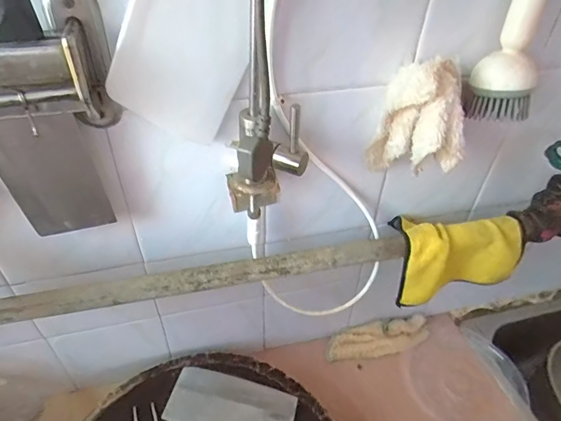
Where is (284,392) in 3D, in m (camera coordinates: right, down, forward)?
(0.005, 0.256, 0.560)

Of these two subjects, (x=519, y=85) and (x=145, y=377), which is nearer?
(x=519, y=85)

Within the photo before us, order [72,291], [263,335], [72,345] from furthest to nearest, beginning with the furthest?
[263,335] > [72,345] > [72,291]

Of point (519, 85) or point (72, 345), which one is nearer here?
point (519, 85)

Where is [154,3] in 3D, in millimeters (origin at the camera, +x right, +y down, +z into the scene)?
(-92, -152, 287)

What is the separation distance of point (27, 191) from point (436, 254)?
0.435 metres

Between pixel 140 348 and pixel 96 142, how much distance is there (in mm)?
360

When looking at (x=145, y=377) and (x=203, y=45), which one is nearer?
(x=203, y=45)

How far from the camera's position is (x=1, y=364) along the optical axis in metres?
0.518

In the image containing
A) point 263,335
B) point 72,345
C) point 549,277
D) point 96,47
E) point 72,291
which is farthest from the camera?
point 549,277

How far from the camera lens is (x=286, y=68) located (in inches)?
14.29

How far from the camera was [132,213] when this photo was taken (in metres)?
0.428

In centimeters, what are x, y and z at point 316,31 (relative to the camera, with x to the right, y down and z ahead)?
(3.1, -15.8, 35.2)

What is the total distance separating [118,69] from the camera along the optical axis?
30.2 centimetres

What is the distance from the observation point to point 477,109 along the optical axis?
40.3 centimetres

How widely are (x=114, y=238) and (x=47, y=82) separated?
0.669ft

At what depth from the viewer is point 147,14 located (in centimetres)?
29.0

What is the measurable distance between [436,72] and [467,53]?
0.063 metres

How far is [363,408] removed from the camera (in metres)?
0.619

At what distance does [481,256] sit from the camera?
0.513 metres

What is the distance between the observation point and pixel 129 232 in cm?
44.0

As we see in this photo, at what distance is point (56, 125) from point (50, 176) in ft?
0.179

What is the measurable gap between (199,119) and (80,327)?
0.376 metres
